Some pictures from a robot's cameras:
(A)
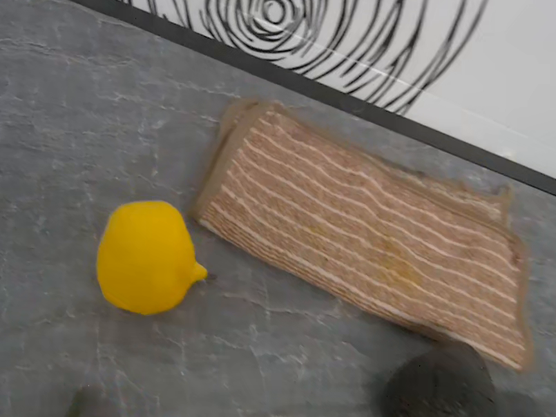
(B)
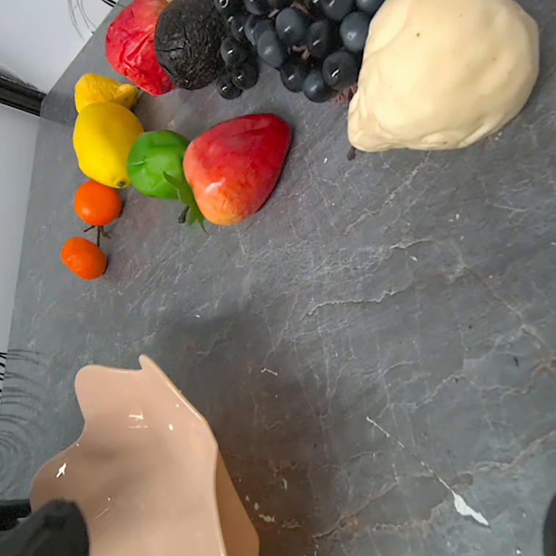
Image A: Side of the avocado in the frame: right.
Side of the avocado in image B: left.
